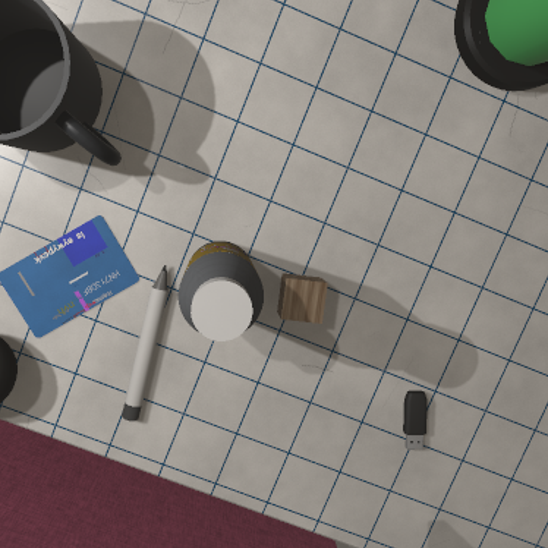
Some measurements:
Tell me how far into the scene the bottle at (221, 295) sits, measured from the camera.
The camera is 305 mm from the bottle at (221, 295).
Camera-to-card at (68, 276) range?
440 mm or so.
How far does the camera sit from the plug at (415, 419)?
About 467 mm from the camera.
